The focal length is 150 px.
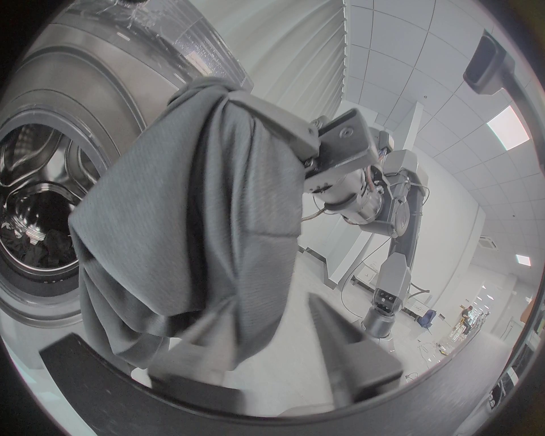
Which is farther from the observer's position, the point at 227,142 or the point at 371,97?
the point at 371,97

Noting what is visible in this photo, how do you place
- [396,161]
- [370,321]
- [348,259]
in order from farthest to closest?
1. [348,259]
2. [370,321]
3. [396,161]

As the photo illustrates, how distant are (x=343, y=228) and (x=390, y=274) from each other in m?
2.324

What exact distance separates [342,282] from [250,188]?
77.85 inches

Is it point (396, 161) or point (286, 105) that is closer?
point (396, 161)

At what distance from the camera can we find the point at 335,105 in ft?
6.492

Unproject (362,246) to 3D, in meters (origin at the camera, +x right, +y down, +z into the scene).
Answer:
(1.056, 0.338, 1.529)

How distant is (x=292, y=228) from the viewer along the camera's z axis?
0.266 feet

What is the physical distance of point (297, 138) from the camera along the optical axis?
93 millimetres

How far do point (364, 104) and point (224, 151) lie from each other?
328.0 centimetres

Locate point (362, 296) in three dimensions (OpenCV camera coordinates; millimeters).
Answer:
(1368, 1192, 1848)

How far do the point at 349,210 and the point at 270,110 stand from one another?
0.400 feet

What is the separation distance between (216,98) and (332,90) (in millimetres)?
2434

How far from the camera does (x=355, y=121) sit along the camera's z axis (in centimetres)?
8.6

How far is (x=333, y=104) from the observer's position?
188.0cm

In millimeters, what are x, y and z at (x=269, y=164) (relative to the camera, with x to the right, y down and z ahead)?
(-1, -28, 76)

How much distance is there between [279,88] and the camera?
825 mm

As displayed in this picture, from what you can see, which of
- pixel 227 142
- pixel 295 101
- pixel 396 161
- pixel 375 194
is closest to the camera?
pixel 227 142

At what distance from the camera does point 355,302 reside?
1588 mm

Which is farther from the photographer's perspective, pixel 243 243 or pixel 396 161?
pixel 396 161

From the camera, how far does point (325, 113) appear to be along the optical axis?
179.5 centimetres

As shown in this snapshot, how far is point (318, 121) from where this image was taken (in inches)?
5.45

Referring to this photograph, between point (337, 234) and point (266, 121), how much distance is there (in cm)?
265.6
